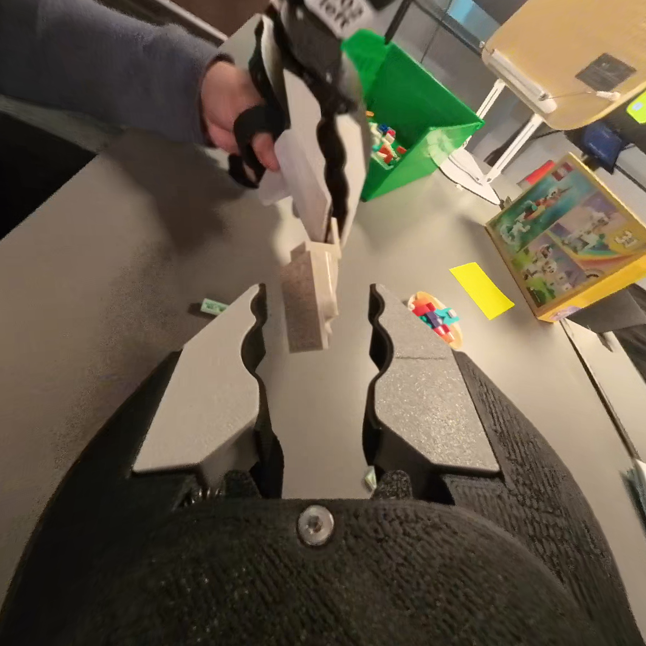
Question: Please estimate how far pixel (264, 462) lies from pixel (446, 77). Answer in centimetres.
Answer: I'd say 321.7 centimetres.

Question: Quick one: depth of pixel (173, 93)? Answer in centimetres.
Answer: Estimated at 22.2 centimetres.

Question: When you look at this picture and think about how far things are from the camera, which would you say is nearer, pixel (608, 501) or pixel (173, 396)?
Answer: Pixel (173, 396), I think.

